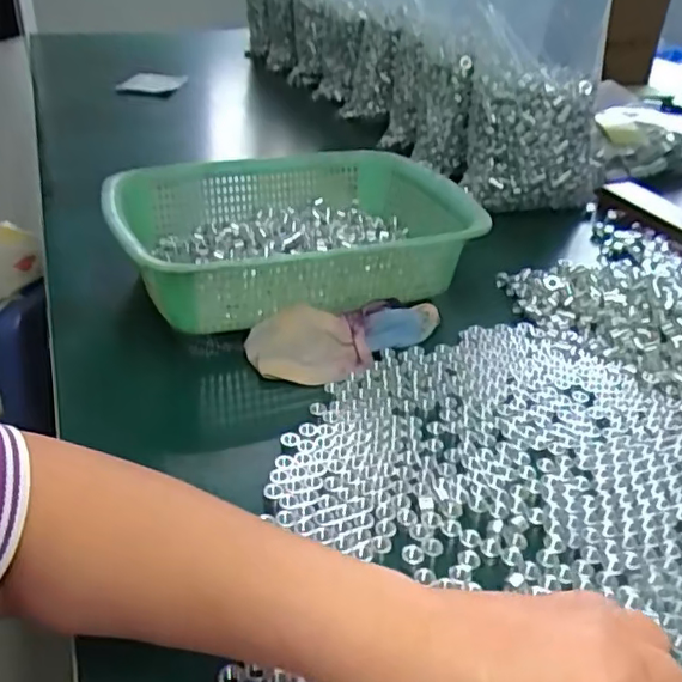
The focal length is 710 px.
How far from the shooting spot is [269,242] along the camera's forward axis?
2.100 ft

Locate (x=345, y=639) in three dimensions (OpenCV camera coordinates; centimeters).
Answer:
(0.2, 11.2, 26.8)

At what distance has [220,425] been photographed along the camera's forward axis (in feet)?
1.997

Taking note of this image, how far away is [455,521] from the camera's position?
1.350 feet

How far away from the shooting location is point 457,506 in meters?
0.420

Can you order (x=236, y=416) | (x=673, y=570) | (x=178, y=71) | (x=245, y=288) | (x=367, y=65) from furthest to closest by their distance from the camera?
(x=178, y=71), (x=367, y=65), (x=236, y=416), (x=245, y=288), (x=673, y=570)

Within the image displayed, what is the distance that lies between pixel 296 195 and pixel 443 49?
0.314 meters

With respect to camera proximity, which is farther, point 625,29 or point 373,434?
point 625,29

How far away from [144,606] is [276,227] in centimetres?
40.9

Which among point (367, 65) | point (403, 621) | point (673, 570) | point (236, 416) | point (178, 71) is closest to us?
point (403, 621)

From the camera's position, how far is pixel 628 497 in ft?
1.414

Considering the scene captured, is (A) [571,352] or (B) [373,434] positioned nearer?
(B) [373,434]

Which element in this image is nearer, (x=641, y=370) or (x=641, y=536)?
(x=641, y=536)

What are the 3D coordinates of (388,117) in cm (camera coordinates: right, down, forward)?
(7.2, -33.8, 107.9)

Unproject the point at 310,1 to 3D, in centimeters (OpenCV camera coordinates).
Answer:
(-6.6, -73.0, 153.2)

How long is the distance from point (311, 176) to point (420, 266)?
0.679 ft

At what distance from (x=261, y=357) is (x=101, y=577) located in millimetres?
260

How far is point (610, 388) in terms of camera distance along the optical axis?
52.3cm

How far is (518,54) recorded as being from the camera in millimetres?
798

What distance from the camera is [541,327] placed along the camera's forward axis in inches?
23.16

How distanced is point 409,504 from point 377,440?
5.7 centimetres

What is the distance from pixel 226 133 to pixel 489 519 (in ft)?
3.787

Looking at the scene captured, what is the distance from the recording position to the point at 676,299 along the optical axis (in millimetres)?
564
